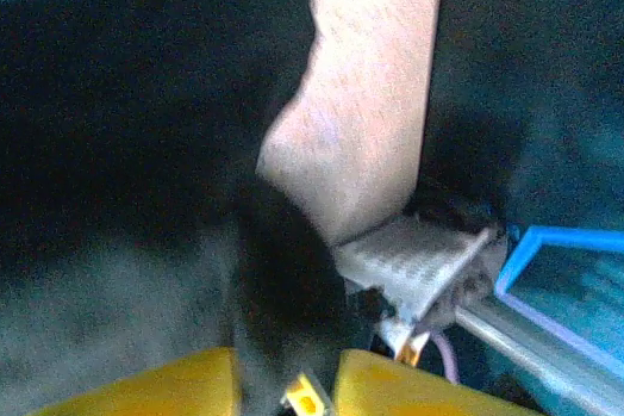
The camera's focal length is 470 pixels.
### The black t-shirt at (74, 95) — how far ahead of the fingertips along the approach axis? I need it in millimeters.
Looks like 79 mm.

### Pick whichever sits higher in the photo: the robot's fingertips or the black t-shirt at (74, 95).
The black t-shirt at (74, 95) is higher in the photo.

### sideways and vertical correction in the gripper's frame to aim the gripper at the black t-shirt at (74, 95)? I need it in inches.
Go 2.7 in left and 1.4 in up.

